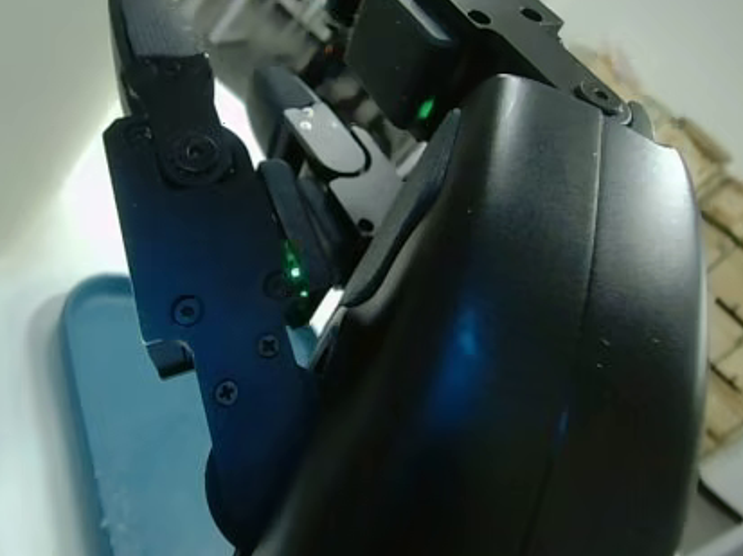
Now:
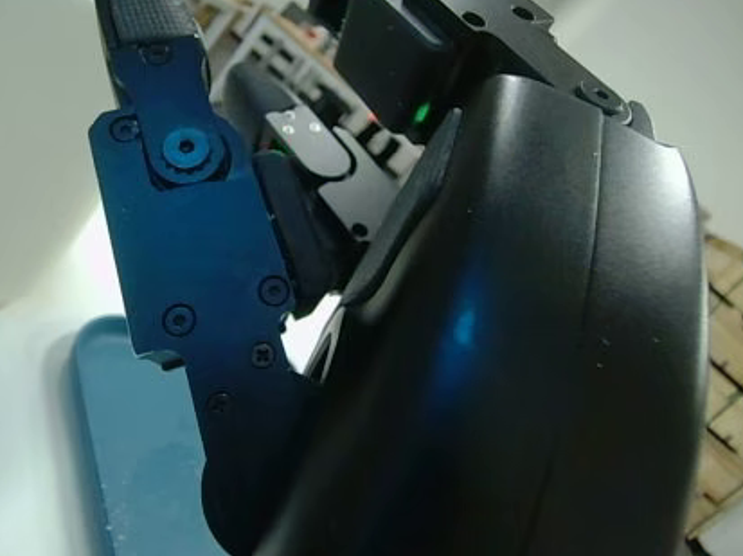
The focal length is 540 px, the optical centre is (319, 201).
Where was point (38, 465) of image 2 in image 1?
[22, 449]
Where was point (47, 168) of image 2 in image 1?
[15, 105]
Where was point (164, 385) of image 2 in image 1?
hidden
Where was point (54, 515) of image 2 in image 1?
[42, 506]
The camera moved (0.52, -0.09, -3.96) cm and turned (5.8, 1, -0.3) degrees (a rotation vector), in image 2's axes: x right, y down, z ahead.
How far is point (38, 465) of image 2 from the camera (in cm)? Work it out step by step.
Same point in image 1: (22, 449)
Lens distortion: small
Without the rotation = (22, 449) rotated by (-5.8, -1, 0.3) degrees = (-9, 520)
Parallax in y = 520 - 465 = 55 px
Pixels from centre = 520 - 201 = 319 px
Depth = (focal length * move down - pixels from centre * move ahead) / parallax = (540 * (-0.09) - 319 * (-3.96)) / 55 = (-48.6 - (-1263.24)) / 55 = 1214.64 / 55 = 22.1 cm
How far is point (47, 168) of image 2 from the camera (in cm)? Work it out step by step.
Same point in image 1: (15, 105)
Lens distortion: small
Without the rotation = (15, 105) rotated by (-5.8, -1, 0.3) degrees = (7, 158)
Parallax in x = 7 - 47 = -40 px
Pixels from centre = 7 - 319 = -312 px
Depth = (focal length * move right - pixels from centre * move ahead) / parallax = (540 * 0.52 - (-312) * (-3.96)) / (-40) = (280.8 - 1235.52) / (-40) = -954.72 / (-40) = 23.9 cm
